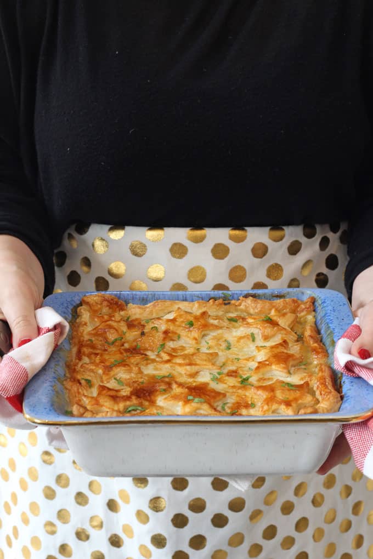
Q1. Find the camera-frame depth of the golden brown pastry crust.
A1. 92.3cm.

